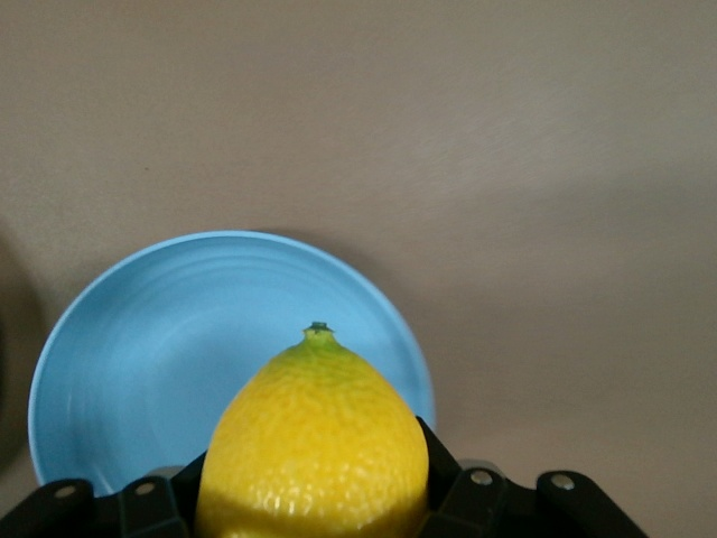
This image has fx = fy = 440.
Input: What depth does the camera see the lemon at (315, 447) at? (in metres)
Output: 0.097 metres
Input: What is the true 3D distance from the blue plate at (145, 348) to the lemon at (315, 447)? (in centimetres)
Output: 15.5 centimetres
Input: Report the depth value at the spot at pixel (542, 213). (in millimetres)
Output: 237 millimetres
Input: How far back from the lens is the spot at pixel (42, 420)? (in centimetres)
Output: 20.3 centimetres
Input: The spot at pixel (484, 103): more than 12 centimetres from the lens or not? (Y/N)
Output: Y
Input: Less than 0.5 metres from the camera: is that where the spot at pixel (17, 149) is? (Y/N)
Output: Y
